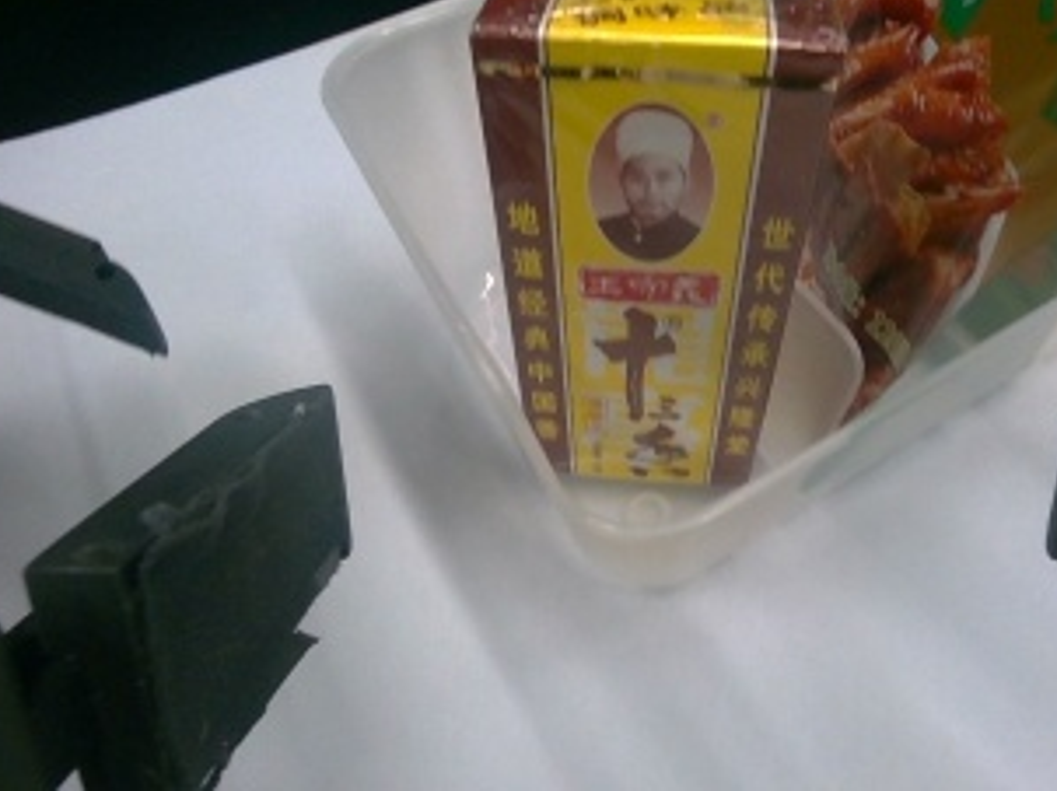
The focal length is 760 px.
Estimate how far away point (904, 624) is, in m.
0.189
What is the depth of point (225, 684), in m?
0.067
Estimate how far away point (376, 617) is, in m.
0.199
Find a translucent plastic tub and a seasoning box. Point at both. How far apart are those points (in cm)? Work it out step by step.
Translucent plastic tub: at (652, 533), depth ≈ 15.3 cm
Seasoning box: at (656, 85), depth ≈ 12.1 cm
Offset across the image ≈ 7.8 cm
Depth offset = 15.3 - 12.1 = 3.2 cm
Total distance = √(offset across the image² + depth offset²) = √(7.8² + 3.2²) = 8.4 cm
